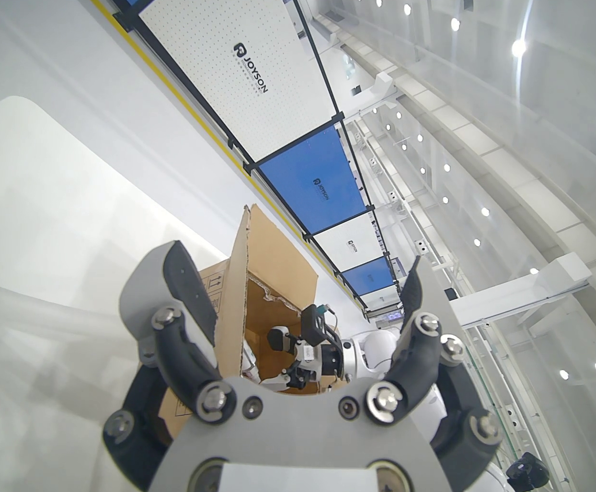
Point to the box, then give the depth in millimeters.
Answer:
[277,281], 463 millimeters

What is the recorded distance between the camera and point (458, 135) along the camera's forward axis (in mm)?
6779

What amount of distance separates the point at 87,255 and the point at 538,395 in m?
10.207

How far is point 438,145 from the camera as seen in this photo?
7566 millimetres

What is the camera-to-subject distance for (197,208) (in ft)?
5.103

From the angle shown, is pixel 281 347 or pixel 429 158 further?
pixel 429 158

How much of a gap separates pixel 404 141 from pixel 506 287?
19.923 ft

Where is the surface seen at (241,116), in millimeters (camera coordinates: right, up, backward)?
(-535, 1215, -2129)

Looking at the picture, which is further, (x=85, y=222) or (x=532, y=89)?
(x=532, y=89)

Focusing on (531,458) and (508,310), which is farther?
(508,310)

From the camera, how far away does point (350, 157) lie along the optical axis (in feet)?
8.524

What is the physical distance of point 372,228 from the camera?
3493mm

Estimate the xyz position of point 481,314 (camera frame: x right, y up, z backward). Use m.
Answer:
(4.815, -1.819, -5.727)

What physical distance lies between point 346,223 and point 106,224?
318.4 cm

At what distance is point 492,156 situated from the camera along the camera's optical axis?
20.169 feet

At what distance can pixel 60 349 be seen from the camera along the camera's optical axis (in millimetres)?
259

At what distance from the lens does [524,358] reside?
21.080 feet

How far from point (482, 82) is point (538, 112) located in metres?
1.911
